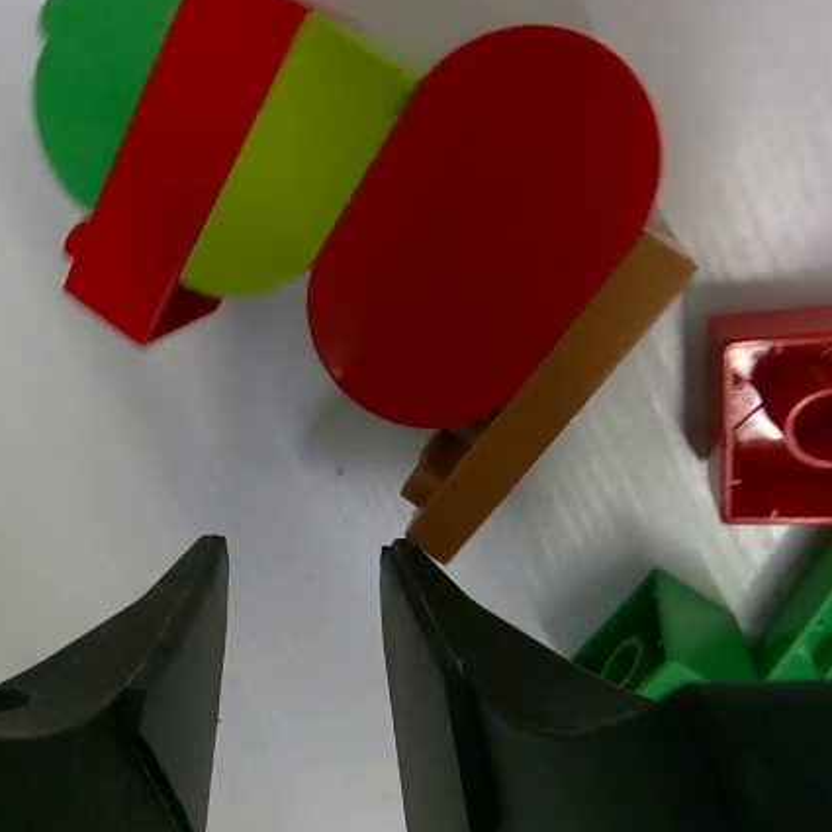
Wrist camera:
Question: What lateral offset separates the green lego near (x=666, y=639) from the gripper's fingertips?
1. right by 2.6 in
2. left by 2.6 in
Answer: 1

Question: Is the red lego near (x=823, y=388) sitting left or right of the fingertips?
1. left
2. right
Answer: 2

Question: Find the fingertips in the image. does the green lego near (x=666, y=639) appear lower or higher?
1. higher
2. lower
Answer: 2

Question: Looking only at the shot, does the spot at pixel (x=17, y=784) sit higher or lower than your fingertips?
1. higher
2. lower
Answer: 2

